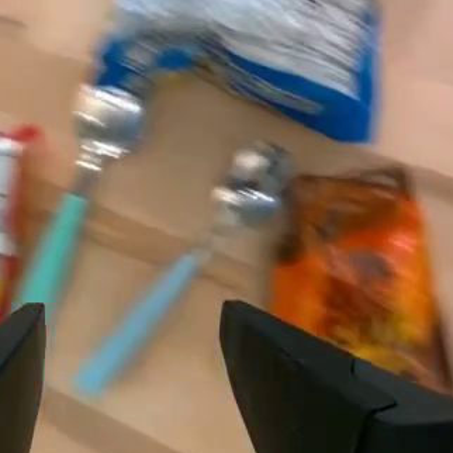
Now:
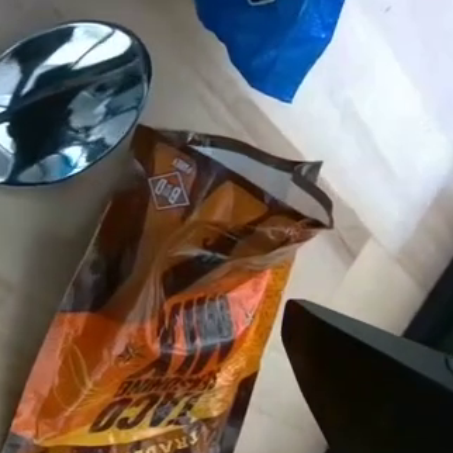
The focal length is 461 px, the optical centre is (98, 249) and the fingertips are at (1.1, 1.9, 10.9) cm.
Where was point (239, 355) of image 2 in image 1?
[409, 274]
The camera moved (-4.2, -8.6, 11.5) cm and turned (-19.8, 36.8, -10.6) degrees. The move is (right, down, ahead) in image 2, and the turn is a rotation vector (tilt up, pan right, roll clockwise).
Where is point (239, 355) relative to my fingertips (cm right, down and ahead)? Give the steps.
Same point in image 1: (409, 274)
Lens distortion: small
Without the rotation = (409, 274) rotated by (19.8, -36.8, 10.6) degrees = (84, 140)
Disparity in y = 140 - 355 = -215 px
Pixels from centre = 140 - 249 = -109 px
Depth = (focal length * move down - pixels from centre * move ahead) / disparity = (461 * (-8.6) - (-109) * 11.5) / (-215) = (-3964.6 - (-1253.5)) / (-215) = -2711.1 / (-215) = 12.6 cm
Right of the camera = (x - centre x) * depth / focal length = (239 - 98) * 12.6 / 461 = 3.9 cm
Down from the camera = (y - centre y) * depth / focal length = (355 - 249) * 12.6 / 461 = 2.9 cm
From the fingertips = (right, down, depth) - fingertips = (3.9, 2.9, 12.6) - (1.1, 1.9, 10.9) = (2.8, 1.0, 1.7) cm
Would closing now pinch that exact spot? maybe
